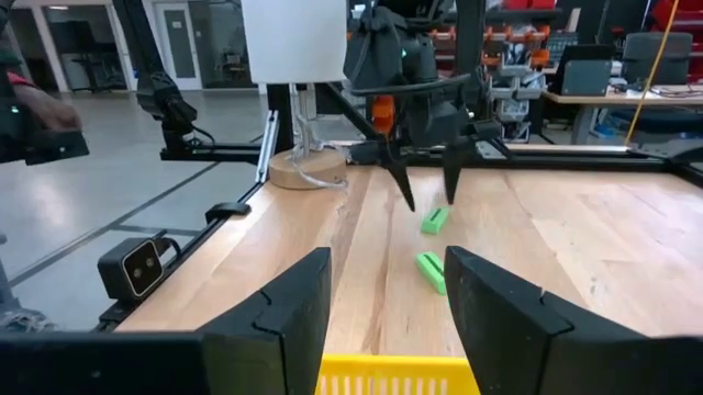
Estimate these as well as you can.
<question>Are my jaws positioned on the right of the eraser at [431, 264]? (Y/N)</question>
<answer>N.</answer>
<question>The eraser at [431, 264] is fixed in place. Closer to the camera or farther from it: which way does the yellow bin at [355, 374] have to go to reach it?</question>
<answer>farther</answer>
<question>Moving the eraser at [431, 264] toward the yellow bin at [355, 374]: up or down, as seen in the picture?</question>
<answer>down</answer>
